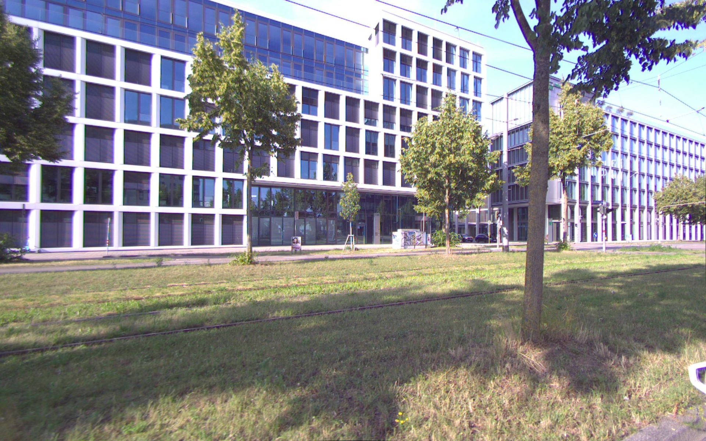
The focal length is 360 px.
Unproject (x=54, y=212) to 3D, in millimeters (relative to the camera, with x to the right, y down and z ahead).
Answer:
(-24018, -768, 28832)

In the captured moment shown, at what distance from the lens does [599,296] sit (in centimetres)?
714

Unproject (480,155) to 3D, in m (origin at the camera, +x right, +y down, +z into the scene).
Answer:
(6.34, -3.30, 18.39)

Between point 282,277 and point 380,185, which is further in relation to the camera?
point 380,185

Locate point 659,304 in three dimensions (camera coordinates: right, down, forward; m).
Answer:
(5.23, 1.35, 6.23)

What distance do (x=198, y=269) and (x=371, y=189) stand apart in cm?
3622

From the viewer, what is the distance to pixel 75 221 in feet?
96.3

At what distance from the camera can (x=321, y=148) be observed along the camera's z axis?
4042 cm

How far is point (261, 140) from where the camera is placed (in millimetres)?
14945

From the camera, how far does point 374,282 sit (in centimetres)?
919

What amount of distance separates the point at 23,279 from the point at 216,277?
15.4 feet

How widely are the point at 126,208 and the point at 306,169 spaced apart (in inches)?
686

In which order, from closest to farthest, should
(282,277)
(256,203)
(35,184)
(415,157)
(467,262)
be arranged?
(282,277) < (467,262) < (415,157) < (35,184) < (256,203)

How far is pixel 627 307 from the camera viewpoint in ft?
19.0

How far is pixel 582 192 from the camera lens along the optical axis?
68886 millimetres

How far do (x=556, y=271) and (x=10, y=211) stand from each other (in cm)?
3650

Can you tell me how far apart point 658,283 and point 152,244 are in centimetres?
3439

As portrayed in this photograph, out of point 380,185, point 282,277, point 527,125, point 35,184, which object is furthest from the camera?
point 380,185

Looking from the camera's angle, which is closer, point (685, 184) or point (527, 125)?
point (527, 125)

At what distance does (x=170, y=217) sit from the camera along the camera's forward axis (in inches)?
1304

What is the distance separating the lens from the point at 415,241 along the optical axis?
101 feet

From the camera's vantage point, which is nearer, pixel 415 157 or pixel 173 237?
pixel 415 157

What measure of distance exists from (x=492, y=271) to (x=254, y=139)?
31.6 feet
